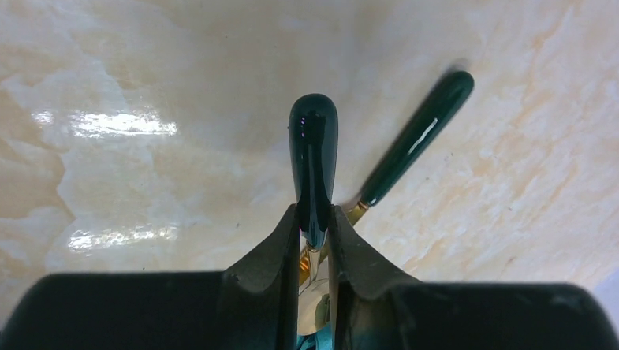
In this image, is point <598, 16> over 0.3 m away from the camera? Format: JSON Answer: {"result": false}
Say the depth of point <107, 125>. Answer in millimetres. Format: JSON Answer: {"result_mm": 121}
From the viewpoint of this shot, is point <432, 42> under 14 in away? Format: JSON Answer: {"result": true}
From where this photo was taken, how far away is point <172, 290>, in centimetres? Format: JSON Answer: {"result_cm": 3.3}
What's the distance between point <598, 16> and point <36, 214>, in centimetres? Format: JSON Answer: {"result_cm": 27.5}
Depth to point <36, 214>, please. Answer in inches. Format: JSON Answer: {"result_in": 5.3}
